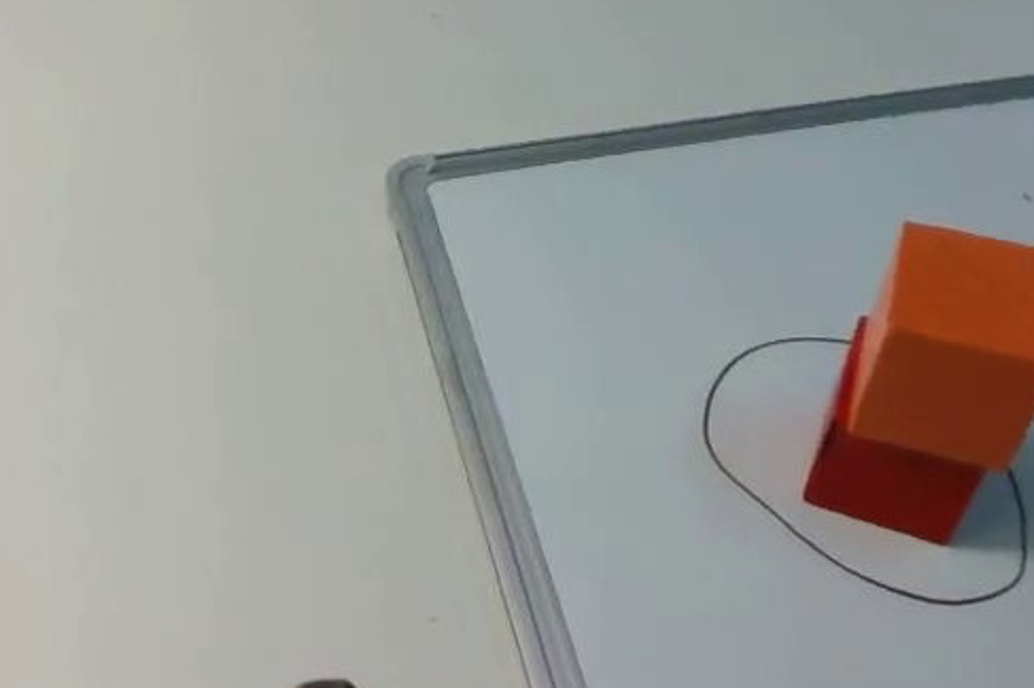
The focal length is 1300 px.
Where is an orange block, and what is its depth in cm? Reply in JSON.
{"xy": [962, 349], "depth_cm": 38.2}
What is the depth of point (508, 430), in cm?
49.3
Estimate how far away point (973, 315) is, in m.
0.39
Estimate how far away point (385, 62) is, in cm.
66.5
